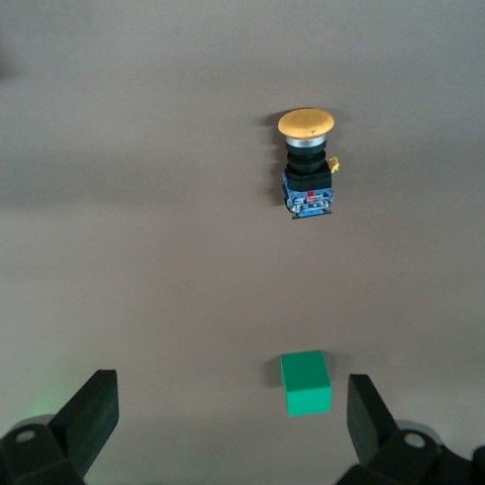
Prompt: Estimate the camera's range to the green cube at (305, 376).
Response: 434 mm.

Prompt: Determine whether the green cube at (305, 376) is positioned to the right of the gripper in the frame. Yes or no?
Response: Yes.

